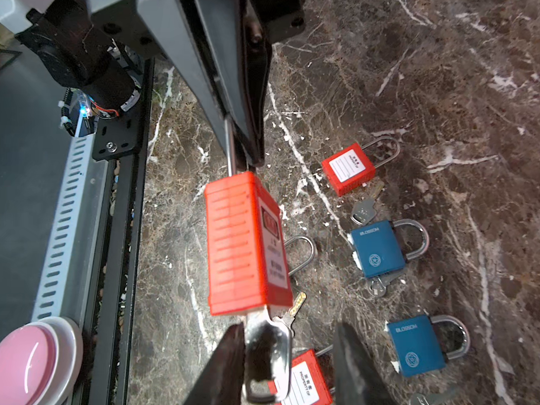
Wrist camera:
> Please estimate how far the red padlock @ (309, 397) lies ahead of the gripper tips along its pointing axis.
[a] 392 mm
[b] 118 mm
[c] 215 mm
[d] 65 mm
d
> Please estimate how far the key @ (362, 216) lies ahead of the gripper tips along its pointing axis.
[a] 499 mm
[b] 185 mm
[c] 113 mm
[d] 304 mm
b
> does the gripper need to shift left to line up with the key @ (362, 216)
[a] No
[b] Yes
a
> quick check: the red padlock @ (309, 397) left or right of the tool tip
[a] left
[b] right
b
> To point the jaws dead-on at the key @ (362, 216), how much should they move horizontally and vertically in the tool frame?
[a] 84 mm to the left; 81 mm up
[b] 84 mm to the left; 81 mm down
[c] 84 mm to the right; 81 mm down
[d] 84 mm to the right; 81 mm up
c
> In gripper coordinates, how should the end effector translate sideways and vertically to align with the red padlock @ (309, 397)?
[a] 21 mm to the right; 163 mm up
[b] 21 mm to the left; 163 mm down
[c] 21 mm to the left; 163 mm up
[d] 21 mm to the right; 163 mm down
d
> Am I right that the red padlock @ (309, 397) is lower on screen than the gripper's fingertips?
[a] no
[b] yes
b
